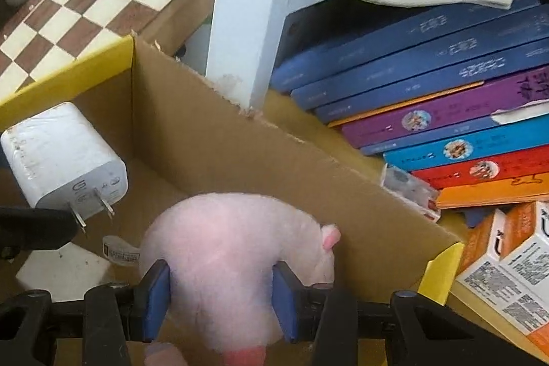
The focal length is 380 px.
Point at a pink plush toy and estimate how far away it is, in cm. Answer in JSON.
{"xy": [231, 243], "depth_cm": 13.1}
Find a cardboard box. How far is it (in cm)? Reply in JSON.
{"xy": [231, 131], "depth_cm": 22.3}
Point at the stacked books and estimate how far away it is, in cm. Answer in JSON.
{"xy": [484, 85], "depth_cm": 20.6}
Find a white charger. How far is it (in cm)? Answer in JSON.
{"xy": [64, 156], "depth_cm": 15.0}
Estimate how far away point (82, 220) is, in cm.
14.8
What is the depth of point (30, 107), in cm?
20.0
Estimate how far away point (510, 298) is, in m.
0.20
